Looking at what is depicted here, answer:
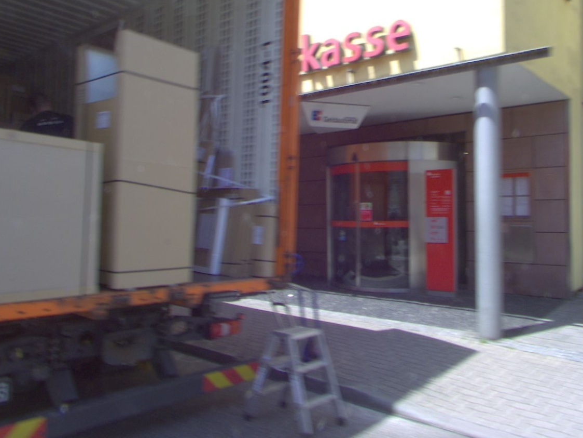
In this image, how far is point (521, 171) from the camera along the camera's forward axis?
26.6 ft

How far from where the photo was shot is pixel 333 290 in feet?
30.1

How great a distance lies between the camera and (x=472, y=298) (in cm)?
815

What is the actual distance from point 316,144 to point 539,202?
4.83 metres

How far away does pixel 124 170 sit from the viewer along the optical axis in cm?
334

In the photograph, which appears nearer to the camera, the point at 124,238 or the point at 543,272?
the point at 124,238

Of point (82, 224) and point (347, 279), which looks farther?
point (347, 279)

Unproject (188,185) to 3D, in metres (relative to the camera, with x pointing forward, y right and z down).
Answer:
(3.72, -0.73, -0.23)

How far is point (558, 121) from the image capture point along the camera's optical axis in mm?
7738

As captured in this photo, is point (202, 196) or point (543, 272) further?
point (543, 272)

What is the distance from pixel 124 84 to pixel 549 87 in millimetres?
5875

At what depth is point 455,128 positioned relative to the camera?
887cm

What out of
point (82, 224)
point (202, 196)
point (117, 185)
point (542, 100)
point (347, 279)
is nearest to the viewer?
point (82, 224)

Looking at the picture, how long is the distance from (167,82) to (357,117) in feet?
16.6

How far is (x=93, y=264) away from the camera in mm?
3224

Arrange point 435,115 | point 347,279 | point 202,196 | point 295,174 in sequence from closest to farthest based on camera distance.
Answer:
point 295,174, point 202,196, point 435,115, point 347,279

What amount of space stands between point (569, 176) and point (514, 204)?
38.5 inches

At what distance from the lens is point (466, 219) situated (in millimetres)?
9080

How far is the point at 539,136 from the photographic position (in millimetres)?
7948

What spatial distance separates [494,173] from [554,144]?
2.84 m

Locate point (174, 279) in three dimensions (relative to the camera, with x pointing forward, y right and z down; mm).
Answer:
(3651, -815, 406)

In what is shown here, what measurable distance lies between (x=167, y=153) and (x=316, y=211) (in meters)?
7.66

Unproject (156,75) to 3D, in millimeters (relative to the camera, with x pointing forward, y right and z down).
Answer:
(3498, -904, -933)
